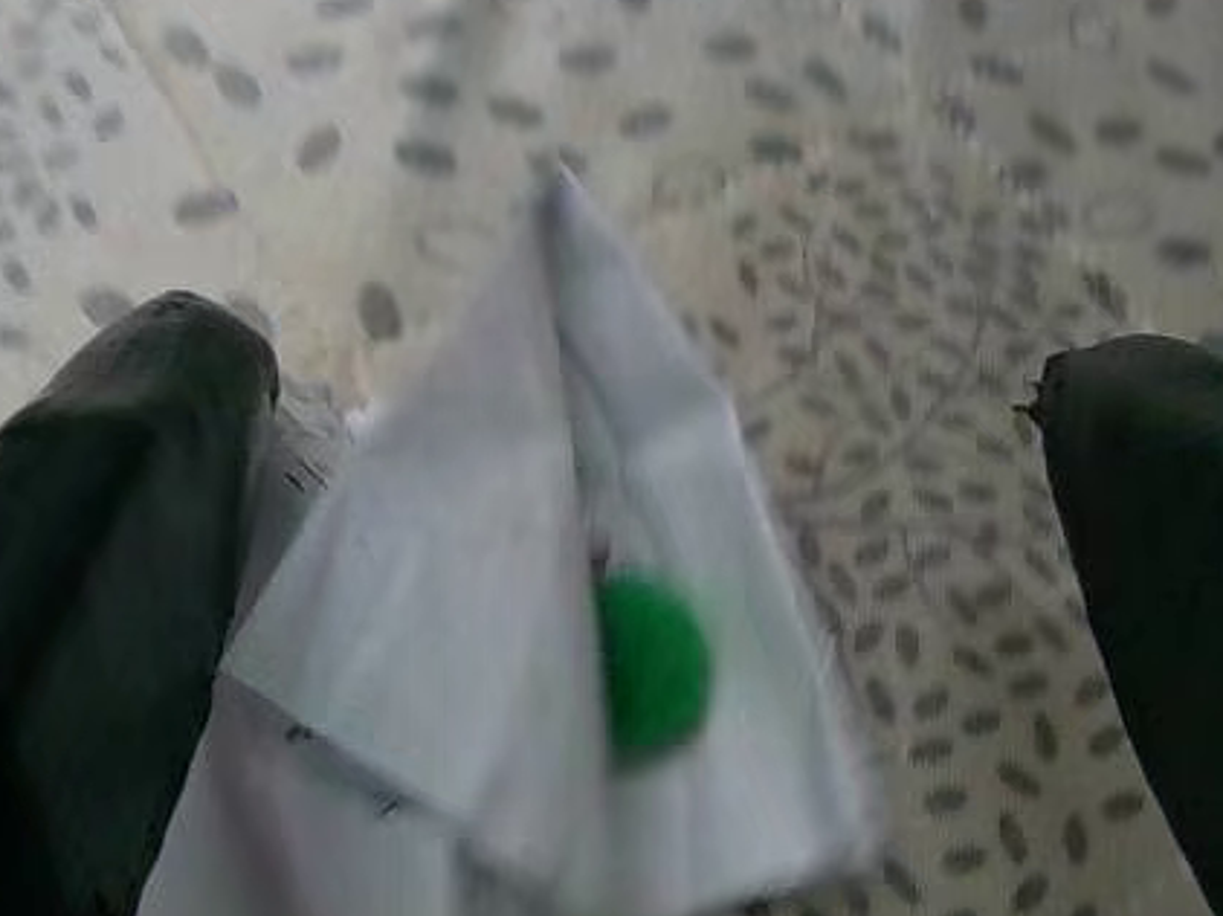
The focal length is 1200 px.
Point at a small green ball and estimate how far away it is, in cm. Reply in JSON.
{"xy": [653, 644], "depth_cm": 13.6}
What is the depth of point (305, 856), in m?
0.115
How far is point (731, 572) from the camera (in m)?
0.142
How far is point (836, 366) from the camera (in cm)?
16.0
